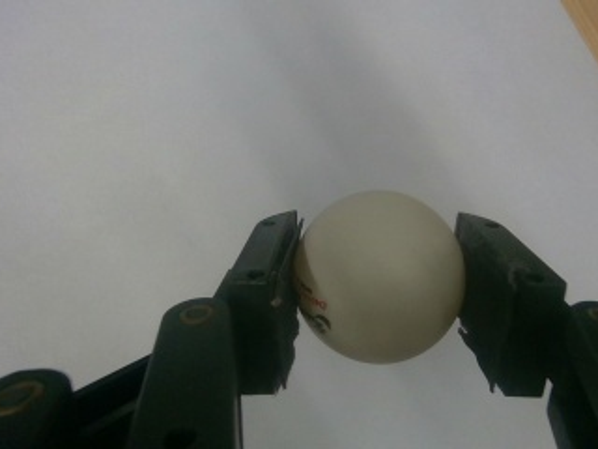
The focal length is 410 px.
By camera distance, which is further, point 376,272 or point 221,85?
point 221,85

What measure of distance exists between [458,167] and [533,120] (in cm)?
6.8

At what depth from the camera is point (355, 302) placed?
0.265ft

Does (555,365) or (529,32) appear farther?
(529,32)

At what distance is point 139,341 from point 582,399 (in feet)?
0.722

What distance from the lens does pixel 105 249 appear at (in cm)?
23.2

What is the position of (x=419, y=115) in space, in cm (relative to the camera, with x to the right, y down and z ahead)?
(7.9, -7.1, 25.9)

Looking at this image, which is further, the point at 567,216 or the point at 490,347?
the point at 567,216

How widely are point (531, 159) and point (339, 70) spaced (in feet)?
0.479

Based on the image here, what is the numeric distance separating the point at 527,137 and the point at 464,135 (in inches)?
1.92

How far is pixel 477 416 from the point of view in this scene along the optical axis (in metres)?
0.252

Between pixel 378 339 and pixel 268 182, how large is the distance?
0.568 feet

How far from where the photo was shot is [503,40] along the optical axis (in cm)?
26.9

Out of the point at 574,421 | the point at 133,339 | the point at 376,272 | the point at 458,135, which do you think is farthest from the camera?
the point at 458,135

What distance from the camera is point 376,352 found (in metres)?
0.084

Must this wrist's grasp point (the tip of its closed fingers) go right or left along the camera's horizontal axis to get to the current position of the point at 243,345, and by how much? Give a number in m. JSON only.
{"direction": "left", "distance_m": 0.029}

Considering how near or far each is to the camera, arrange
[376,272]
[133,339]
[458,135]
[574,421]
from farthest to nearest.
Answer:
[458,135] > [133,339] > [376,272] > [574,421]

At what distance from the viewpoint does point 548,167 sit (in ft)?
0.880

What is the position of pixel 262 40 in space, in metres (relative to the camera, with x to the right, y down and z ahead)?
(-0.022, -0.112, 0.249)

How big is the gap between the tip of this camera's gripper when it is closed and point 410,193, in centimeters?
15.5

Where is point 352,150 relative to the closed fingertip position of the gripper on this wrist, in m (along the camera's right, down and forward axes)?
(0.015, -0.052, 0.141)

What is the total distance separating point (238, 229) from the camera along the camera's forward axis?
241 mm

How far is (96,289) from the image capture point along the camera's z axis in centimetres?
23.0

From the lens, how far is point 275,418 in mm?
238

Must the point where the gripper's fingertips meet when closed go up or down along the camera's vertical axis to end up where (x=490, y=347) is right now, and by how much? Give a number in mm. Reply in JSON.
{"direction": "down", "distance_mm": 17}

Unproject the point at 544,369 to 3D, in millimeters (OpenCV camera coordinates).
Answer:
(45, 27, 70)

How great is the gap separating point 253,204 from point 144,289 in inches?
2.98
